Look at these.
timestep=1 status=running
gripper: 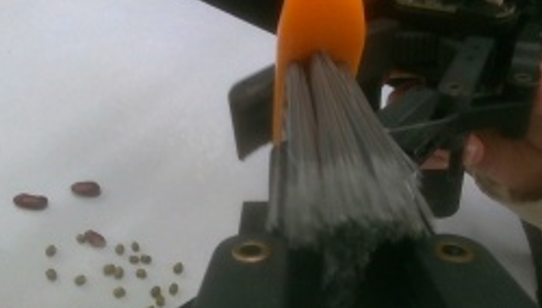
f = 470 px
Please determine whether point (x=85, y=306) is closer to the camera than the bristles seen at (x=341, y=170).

No.

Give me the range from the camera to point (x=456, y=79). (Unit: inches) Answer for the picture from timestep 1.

I'd estimate 5.7 in.

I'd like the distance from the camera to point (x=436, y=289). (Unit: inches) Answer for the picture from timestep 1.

The camera is 2.5 in from point (x=436, y=289).

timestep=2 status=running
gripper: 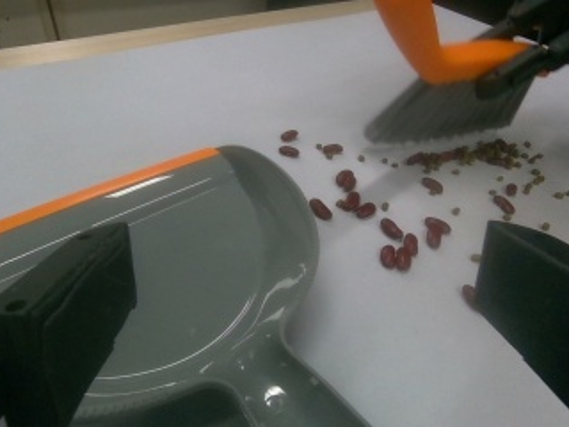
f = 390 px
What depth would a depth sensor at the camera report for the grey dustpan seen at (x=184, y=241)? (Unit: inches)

The camera is 8.2 in from the grey dustpan seen at (x=184, y=241).

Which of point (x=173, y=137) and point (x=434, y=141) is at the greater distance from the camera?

Probably point (x=434, y=141).

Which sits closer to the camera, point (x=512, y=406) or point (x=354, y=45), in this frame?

Point (x=512, y=406), I think.

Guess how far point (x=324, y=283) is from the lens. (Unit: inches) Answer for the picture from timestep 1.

Looks like 3.1 in.

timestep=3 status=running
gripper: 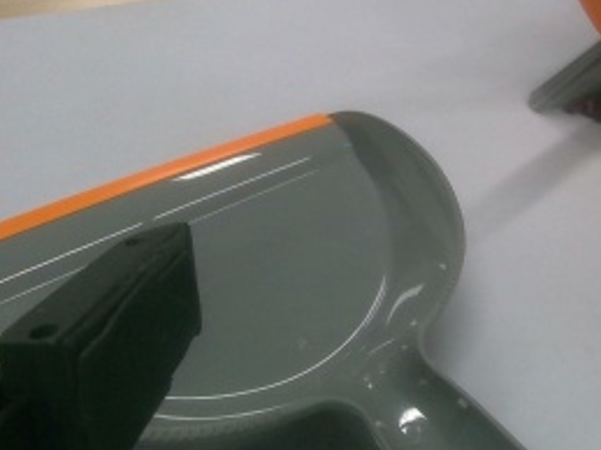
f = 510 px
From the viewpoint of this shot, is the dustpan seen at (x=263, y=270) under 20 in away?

Yes.

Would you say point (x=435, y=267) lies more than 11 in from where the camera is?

No.

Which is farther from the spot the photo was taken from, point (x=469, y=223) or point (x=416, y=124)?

I think point (x=416, y=124).

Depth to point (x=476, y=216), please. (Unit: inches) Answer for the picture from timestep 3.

Approximately 8.9 in.

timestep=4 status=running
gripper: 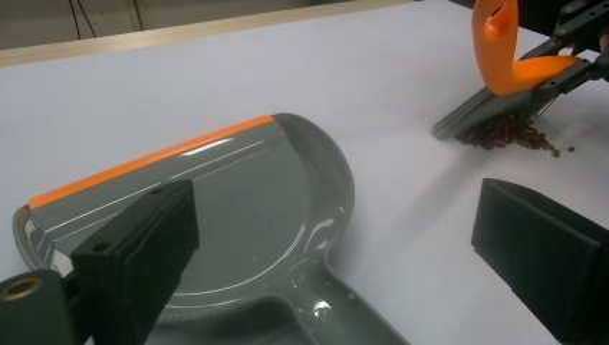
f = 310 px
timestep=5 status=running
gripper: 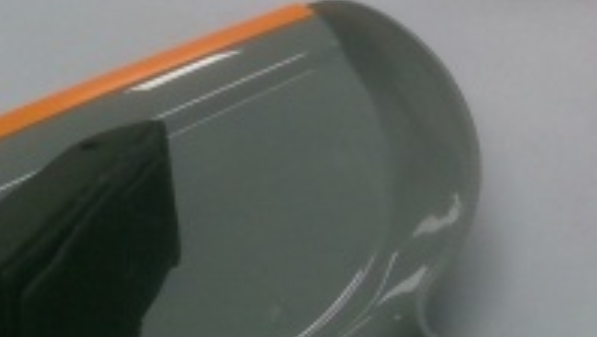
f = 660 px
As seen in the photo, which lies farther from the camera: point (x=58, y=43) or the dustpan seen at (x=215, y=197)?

Farther: point (x=58, y=43)

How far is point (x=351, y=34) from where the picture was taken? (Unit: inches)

Close to 9.7 in.

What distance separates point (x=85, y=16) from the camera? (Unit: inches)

Around 10.8 in.

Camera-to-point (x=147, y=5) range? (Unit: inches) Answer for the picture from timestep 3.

Looks like 14.6 in.

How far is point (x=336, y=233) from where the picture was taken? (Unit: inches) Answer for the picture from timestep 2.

It's 9.1 in away.

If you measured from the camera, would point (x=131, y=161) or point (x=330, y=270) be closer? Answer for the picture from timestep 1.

That would be point (x=330, y=270).

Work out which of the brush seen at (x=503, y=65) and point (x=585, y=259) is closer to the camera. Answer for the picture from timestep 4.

Pretty sure it's point (x=585, y=259).

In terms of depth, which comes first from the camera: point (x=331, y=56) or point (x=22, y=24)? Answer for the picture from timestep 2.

The nearer one is point (x=331, y=56).

